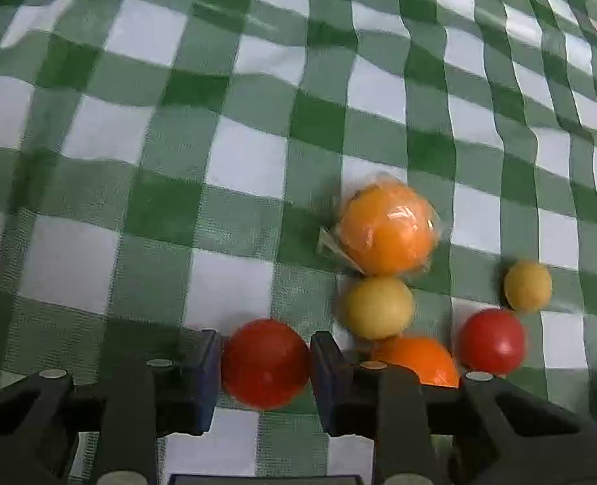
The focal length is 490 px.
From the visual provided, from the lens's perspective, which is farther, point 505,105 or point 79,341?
point 505,105

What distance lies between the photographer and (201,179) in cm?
19.3

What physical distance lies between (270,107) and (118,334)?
0.394ft

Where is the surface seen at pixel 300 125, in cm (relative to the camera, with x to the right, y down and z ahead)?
(0.1, -5.4, 22.0)

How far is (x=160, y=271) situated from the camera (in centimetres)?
17.6

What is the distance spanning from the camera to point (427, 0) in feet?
0.95

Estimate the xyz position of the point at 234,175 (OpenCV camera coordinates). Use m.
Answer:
(-0.027, -0.028, 0.199)

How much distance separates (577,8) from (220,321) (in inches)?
16.72

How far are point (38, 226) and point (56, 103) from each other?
5.5 cm

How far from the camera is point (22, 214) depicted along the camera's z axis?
161mm

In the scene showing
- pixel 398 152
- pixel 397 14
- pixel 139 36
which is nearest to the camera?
pixel 139 36

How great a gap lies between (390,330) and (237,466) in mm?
76

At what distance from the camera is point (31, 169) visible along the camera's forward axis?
167 mm

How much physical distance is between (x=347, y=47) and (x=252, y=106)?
0.07m

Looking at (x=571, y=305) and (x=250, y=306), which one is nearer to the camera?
(x=250, y=306)

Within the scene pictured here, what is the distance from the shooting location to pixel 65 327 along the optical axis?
155 millimetres

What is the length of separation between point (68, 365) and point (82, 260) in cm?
3.9

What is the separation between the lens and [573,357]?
23.2 cm

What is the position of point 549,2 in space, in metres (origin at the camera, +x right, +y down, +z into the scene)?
(0.222, -0.204, 0.345)

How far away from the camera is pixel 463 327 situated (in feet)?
0.68

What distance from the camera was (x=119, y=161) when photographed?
182mm

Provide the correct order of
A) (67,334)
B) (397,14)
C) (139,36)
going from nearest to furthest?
(67,334)
(139,36)
(397,14)

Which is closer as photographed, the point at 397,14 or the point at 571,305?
the point at 571,305
